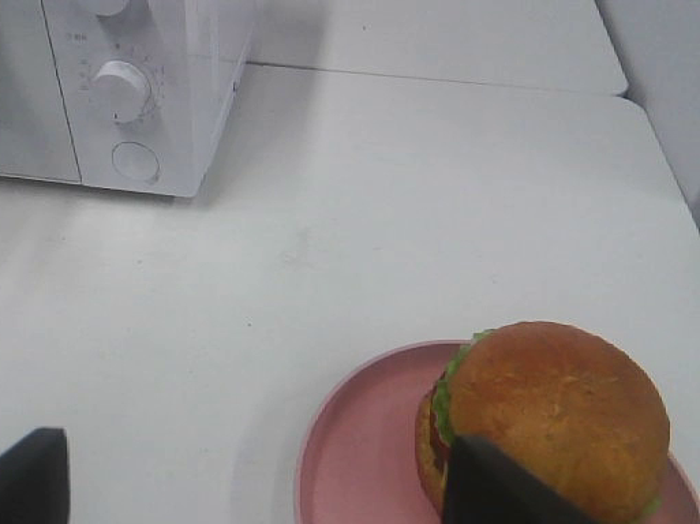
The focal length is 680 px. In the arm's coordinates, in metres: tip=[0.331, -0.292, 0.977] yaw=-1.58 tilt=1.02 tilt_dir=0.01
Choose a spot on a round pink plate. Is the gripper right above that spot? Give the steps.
Round pink plate: pixel (366, 506)
Going straight down, the gripper lands: below the picture
Error right in the picture ≈ 0.057 m
Error up in the picture ≈ 0.090 m
Picture right, in the arm's axes = (cos(yaw), sin(yaw)) = (cos(-1.58), sin(-1.58)) = (-0.009, -1.000)
Picture up, in the arm's axes = (-sin(yaw), cos(yaw)) = (1.000, -0.009)
Move = error right × picture right + error up × picture up = 0.057 × (-0.009, -1.000) + 0.090 × (1.000, -0.009) = (0.089, -0.058) m
New position = tip + move = (0.331, -0.292) + (0.089, -0.058) = (0.420, -0.350) m
Length of the move = √(0.089² + (-0.058)²) = 0.106 m
Lined up (within 0.02 m)? 0.106 ≥ 0.02, so no
